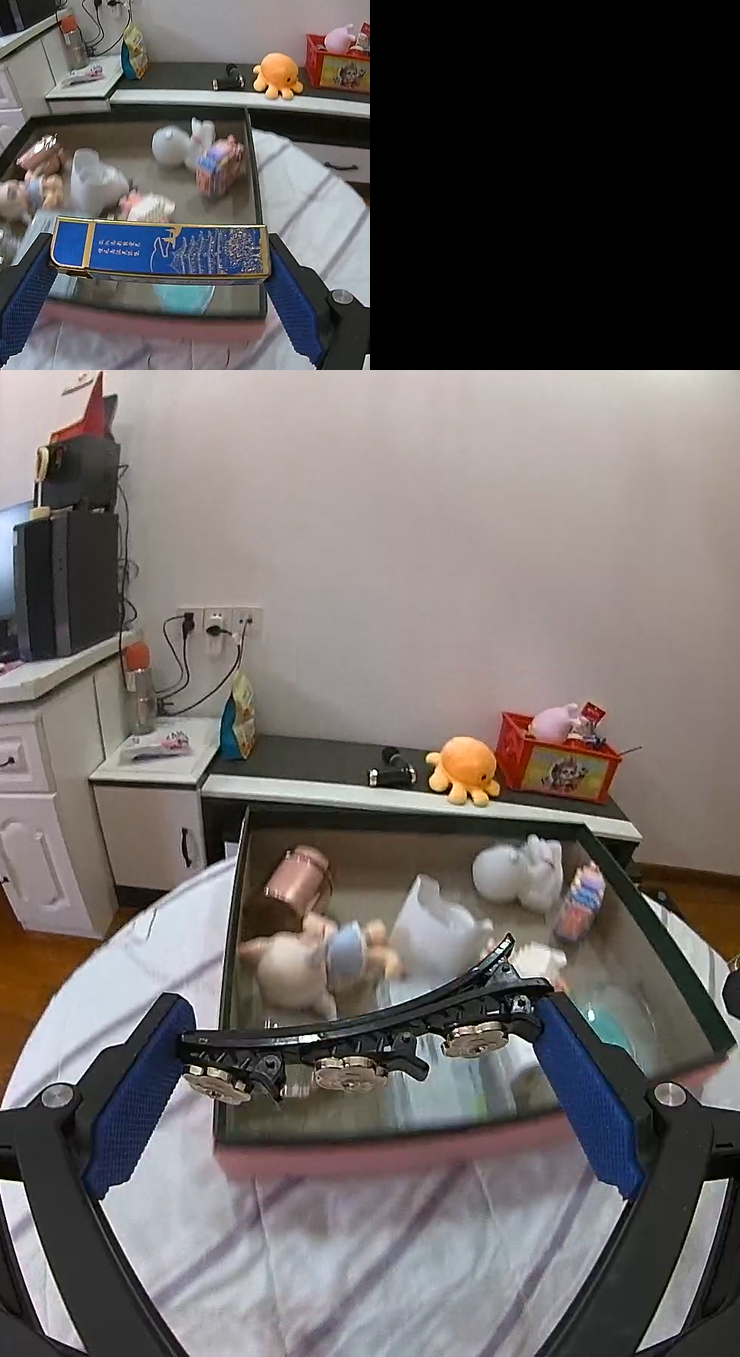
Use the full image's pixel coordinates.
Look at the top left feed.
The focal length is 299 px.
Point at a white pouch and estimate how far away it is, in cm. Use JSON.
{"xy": [93, 178], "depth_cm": 26.7}
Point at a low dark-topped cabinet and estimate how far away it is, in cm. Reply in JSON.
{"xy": [307, 104], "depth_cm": 95.1}
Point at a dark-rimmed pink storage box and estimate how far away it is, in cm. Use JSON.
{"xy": [142, 319], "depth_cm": 17.0}
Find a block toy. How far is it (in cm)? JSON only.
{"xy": [220, 164], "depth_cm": 26.8}
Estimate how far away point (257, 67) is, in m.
1.079
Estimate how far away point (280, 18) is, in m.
1.095
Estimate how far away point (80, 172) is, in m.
0.285
